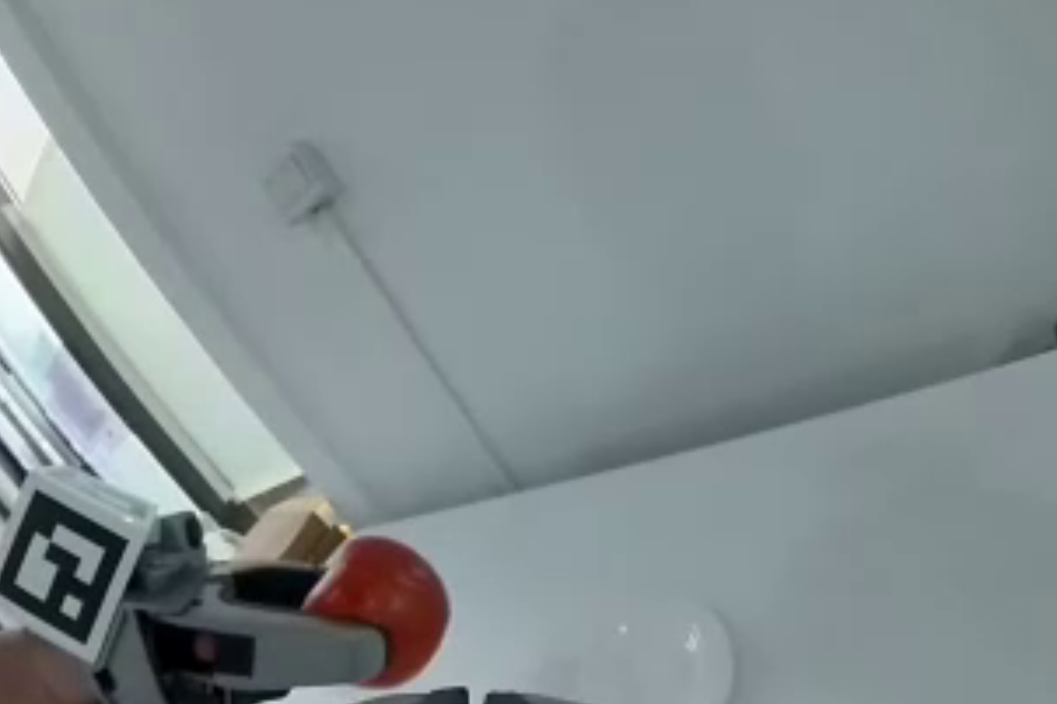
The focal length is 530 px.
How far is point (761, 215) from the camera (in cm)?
49.0
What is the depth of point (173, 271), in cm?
75.7
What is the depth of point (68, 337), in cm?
137.5
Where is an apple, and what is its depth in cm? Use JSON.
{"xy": [383, 593], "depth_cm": 23.3}
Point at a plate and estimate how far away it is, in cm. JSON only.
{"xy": [635, 660], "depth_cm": 37.1}
